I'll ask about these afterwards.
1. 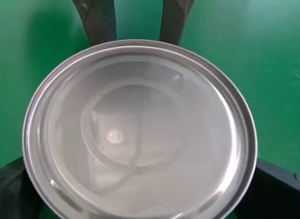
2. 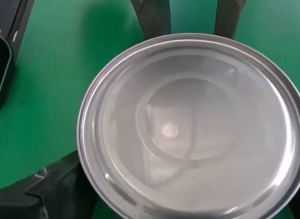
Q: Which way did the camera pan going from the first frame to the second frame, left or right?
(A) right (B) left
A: B
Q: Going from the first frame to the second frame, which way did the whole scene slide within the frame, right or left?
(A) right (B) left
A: A
